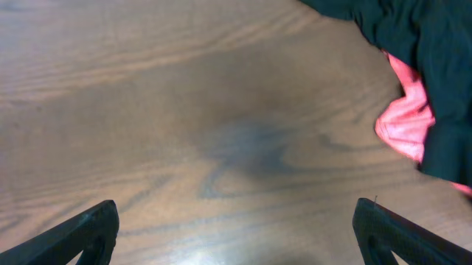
What forward distance along the gripper's axis separates the fingertips from the navy garment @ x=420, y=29? Give it in centimeters. Leave out the unit. 28.1
what correction lines the end effector up with the navy garment? horizontal and vertical
Give it in centimeters. Leave out the unit. Count left and down as positive. -25.2, -6.4
